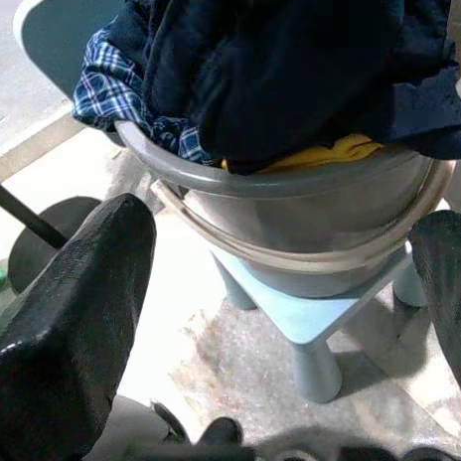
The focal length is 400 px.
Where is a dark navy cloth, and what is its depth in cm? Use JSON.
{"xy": [311, 69], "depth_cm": 19.7}
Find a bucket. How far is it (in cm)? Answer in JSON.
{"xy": [338, 237], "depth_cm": 33.7}
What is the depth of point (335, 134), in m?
0.240
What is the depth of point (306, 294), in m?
0.528
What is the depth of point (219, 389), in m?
0.765
